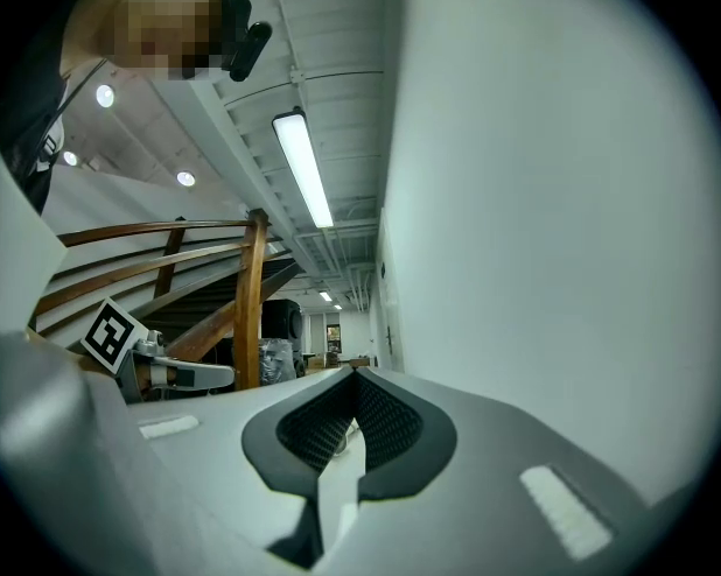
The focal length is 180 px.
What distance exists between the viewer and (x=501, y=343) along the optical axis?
0.302m

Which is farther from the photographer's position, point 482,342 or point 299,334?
point 299,334

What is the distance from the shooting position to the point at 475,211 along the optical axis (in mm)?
344

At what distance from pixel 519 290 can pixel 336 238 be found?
223.3 centimetres

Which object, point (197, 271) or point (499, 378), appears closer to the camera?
point (499, 378)

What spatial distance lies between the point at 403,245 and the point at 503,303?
78.5cm

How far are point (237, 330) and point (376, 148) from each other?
190.5 cm

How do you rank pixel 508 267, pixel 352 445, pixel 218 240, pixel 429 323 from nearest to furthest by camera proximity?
pixel 508 267 → pixel 352 445 → pixel 429 323 → pixel 218 240

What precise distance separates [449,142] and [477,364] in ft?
1.922

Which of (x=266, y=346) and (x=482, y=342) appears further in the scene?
(x=266, y=346)

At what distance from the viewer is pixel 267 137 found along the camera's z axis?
102.3 centimetres

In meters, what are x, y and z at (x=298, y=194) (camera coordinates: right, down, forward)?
(-0.669, -1.010, 1.696)

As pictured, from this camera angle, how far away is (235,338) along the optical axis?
1.216 meters

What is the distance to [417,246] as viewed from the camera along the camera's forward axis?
785 mm

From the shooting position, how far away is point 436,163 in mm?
461

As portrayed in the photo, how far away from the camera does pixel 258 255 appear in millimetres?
1452

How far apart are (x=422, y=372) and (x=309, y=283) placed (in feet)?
10.375

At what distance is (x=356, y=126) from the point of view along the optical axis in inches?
41.71

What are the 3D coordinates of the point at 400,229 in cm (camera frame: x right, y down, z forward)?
(24.8, -36.0, 103.6)

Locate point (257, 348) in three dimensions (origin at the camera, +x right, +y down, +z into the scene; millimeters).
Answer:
(-860, 508, 1312)

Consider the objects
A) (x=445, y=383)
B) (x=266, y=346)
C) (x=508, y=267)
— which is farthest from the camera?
(x=266, y=346)

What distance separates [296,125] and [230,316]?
56.42 inches

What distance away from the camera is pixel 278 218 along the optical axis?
1.728 meters
